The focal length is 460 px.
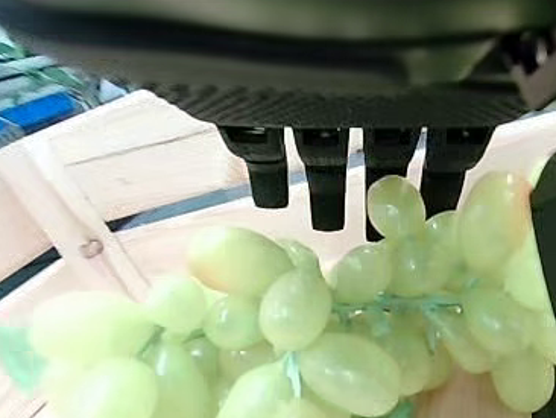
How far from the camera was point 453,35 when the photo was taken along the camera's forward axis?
0.052m

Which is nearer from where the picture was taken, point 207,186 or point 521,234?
point 521,234

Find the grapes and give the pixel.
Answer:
(293, 345)

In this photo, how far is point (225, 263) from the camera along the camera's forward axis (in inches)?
5.38

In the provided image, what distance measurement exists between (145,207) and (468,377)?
23.4 cm

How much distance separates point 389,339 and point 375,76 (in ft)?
0.326

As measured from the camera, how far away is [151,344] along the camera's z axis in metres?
0.146

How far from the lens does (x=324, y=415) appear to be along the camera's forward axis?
117 millimetres

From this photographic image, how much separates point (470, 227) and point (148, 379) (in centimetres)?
10.4

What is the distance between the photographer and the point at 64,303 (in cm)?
15.0

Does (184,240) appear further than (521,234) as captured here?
Yes

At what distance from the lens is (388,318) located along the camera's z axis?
0.142 metres

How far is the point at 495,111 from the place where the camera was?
70 mm

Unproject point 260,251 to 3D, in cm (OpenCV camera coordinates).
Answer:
(-0.5, 1.2, 13.8)

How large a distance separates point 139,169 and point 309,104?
0.825 feet

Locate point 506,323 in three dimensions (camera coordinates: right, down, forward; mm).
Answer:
(66, 32, 123)

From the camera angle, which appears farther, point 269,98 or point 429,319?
point 429,319

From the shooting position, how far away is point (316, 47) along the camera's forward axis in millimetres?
57
